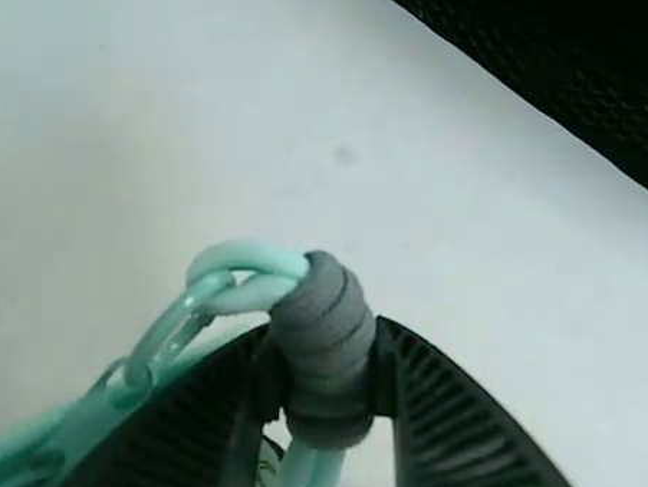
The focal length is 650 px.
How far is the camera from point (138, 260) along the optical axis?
32.4cm

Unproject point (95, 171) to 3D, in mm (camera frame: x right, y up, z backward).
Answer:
(-116, 37, -336)

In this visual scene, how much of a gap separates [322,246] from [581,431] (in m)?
0.166

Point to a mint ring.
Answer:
(234, 273)

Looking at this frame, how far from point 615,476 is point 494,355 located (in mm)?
85

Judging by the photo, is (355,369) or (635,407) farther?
(635,407)

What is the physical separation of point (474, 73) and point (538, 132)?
0.054 metres

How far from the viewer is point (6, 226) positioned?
31.8 centimetres

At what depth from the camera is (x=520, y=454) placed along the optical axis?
90mm

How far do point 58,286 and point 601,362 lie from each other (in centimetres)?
28.3

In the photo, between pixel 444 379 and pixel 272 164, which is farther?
pixel 272 164

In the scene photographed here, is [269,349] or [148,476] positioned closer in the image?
[148,476]

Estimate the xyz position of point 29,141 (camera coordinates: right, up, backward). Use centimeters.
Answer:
(-14.8, 5.2, -33.5)

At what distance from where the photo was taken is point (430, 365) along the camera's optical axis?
116 mm

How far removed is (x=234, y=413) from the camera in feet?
0.342

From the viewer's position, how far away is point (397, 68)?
0.393 metres

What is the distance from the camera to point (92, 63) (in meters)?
0.357

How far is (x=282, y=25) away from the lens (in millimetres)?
388
